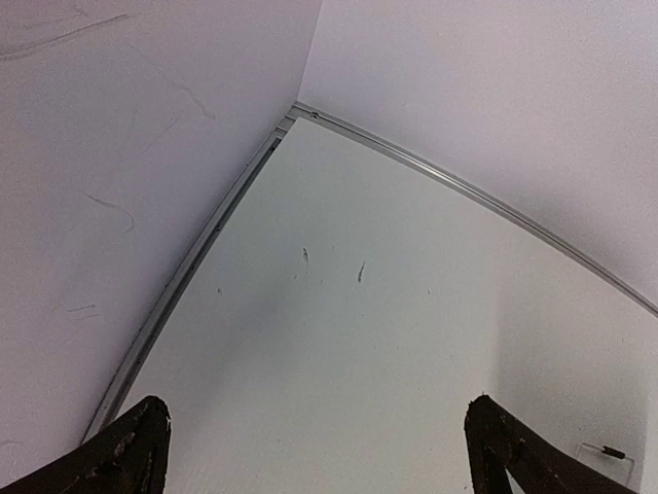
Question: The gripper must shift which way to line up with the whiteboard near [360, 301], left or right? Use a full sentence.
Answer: To reach the whiteboard near [360, 301], the hand has to go right.

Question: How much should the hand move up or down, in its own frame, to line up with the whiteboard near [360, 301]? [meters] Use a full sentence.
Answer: The gripper's vertical error to the whiteboard near [360, 301], expressed in its own frame, is 0.126 m down.

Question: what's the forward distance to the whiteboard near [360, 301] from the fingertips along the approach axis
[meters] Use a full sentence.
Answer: The approach depth from the fingertips to the whiteboard near [360, 301] is about 0.239 m.

